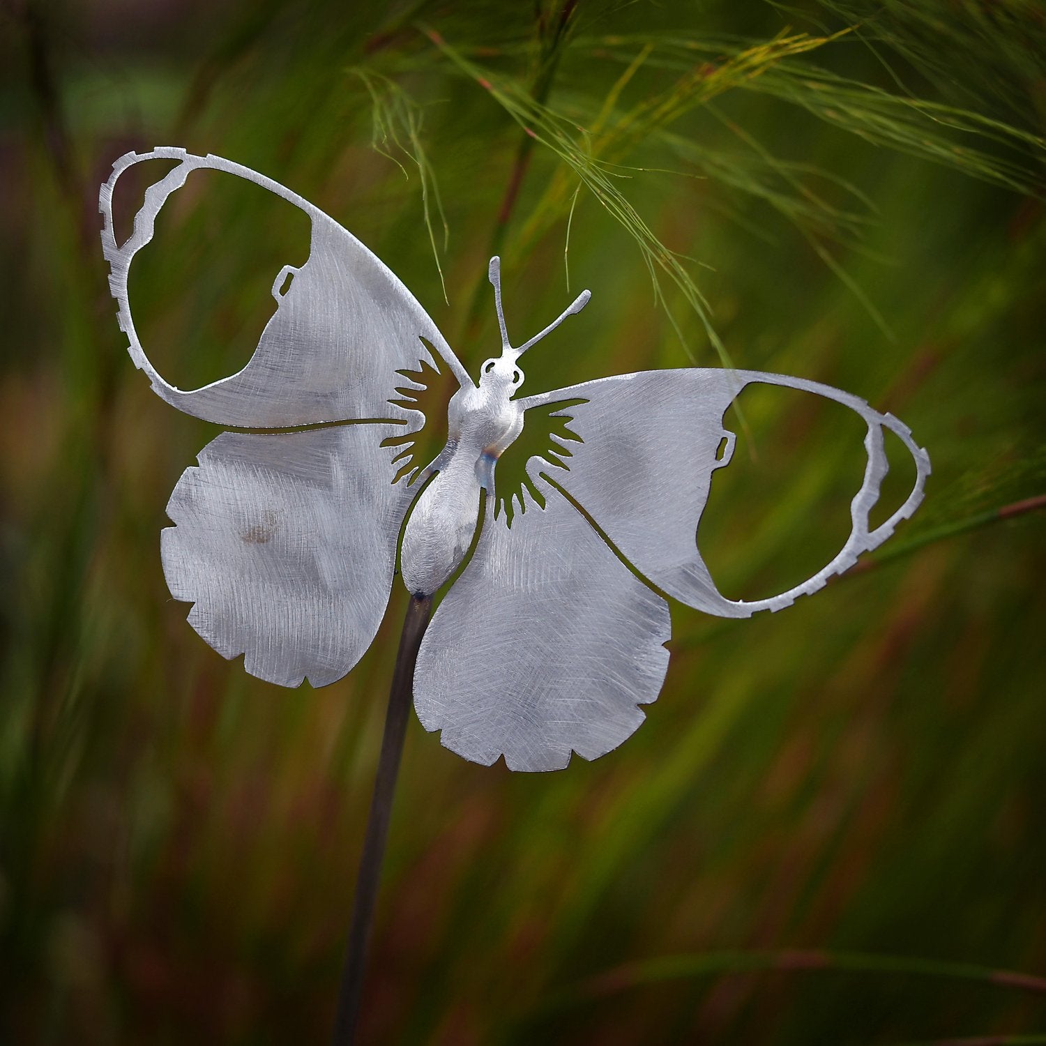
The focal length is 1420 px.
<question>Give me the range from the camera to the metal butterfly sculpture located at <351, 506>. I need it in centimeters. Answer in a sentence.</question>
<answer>The metal butterfly sculpture located at <351, 506> sits 32.0cm from the camera.</answer>
